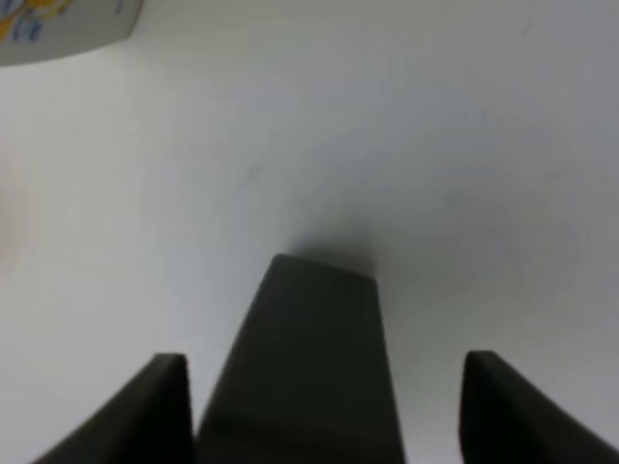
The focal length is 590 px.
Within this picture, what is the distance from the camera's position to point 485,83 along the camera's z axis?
168 mm

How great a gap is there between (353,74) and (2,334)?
0.155 meters

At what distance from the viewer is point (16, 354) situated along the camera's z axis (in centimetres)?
21.6

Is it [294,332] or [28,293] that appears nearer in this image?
[294,332]

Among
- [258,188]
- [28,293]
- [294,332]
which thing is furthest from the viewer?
[28,293]

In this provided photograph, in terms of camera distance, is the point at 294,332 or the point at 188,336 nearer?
the point at 294,332

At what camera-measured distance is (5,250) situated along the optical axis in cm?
20.7

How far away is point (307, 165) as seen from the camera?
0.597ft

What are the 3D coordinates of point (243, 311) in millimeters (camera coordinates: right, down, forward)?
(-23, 26, 197)

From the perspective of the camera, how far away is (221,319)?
199mm

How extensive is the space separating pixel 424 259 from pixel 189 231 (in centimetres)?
7.6

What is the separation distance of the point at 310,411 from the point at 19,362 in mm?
158

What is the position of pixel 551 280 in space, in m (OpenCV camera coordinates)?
(0.072, 0.014, 0.177)

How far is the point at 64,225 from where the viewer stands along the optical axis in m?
0.201

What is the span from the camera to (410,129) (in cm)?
17.4

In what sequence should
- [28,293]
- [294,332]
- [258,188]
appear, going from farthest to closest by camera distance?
[28,293], [258,188], [294,332]

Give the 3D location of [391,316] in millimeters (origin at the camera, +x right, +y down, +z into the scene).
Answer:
(25, 27, 188)

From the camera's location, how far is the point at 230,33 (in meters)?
0.177

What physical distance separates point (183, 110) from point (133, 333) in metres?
0.079

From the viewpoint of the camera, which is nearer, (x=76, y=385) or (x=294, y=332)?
(x=294, y=332)

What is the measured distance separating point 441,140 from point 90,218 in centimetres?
11.7

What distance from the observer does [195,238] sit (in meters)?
0.194
